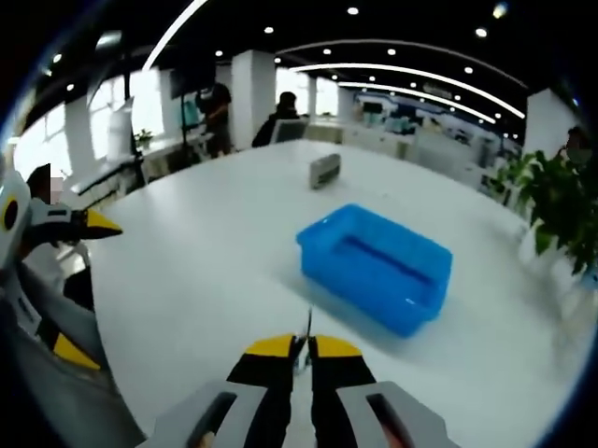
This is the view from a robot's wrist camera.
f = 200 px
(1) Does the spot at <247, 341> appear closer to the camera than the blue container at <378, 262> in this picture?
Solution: Yes.
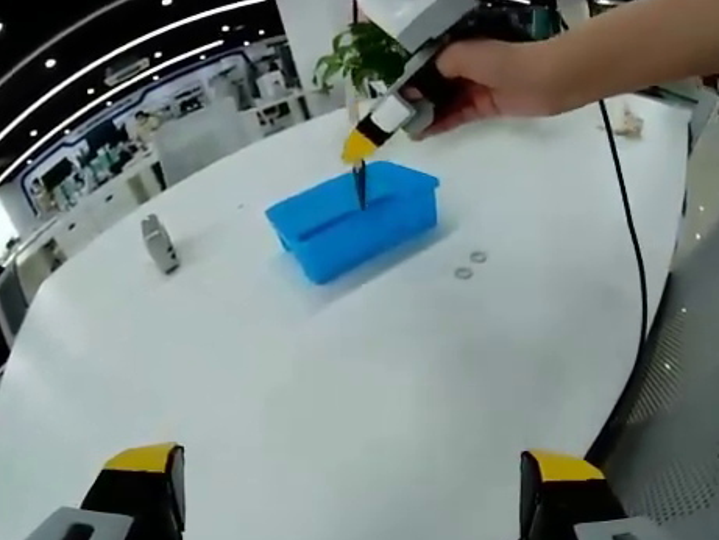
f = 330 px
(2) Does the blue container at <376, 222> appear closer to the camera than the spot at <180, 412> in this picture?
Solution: No.
